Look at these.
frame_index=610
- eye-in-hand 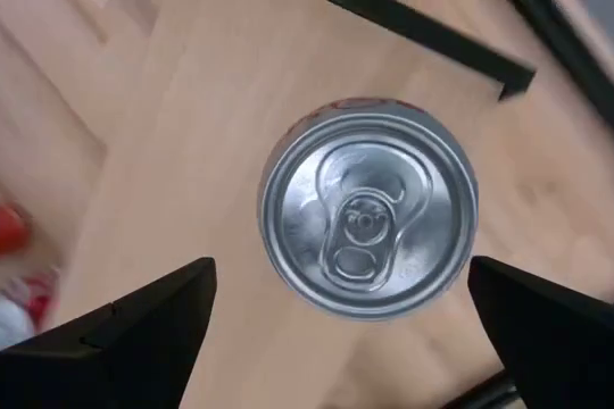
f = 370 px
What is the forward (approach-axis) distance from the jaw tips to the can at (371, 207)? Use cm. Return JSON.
{"answer_cm": 1.4}

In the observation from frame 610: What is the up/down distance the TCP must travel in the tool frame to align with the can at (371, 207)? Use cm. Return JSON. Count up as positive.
{"up_cm": 1.4}

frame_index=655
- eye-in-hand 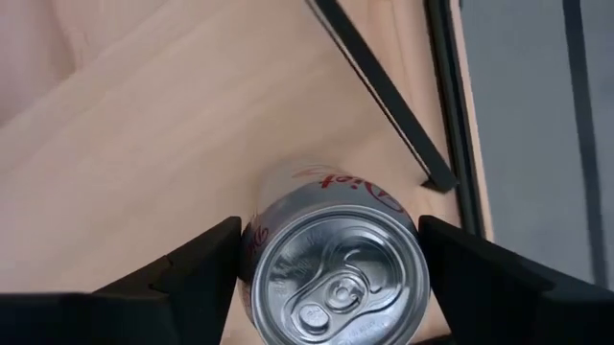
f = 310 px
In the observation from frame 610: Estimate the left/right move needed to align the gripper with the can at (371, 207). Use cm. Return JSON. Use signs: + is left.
{"left_cm": -0.8}

